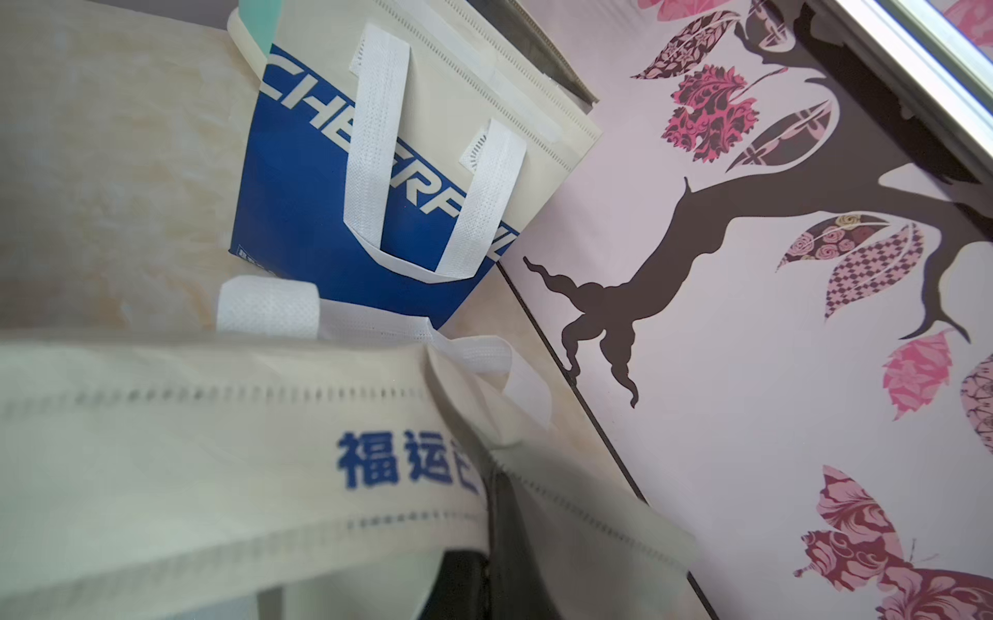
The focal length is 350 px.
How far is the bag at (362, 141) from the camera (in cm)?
23.3
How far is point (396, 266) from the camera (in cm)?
24.4
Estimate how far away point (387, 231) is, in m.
0.262
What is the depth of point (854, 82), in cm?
28.8
